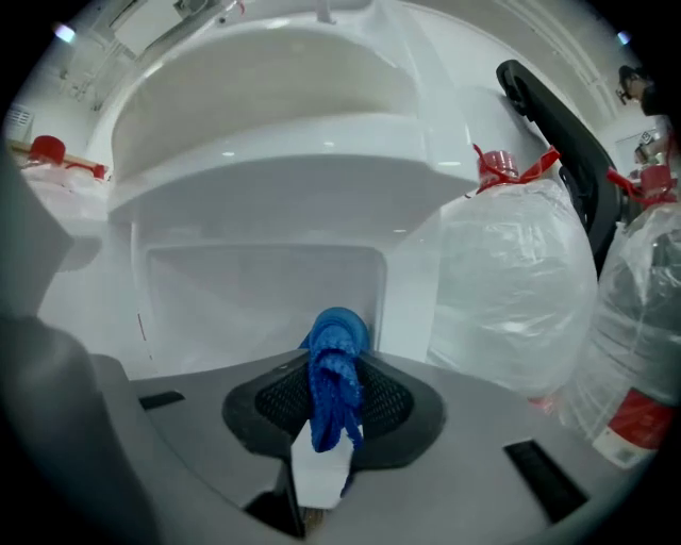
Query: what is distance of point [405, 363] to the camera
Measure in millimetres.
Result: 79
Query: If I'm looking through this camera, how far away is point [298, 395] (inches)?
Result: 3.0
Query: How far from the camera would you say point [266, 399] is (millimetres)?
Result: 55
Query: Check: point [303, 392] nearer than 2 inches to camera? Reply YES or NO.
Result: NO.
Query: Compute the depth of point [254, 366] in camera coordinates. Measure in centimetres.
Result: 7.0
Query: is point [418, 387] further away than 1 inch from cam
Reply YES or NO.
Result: YES.
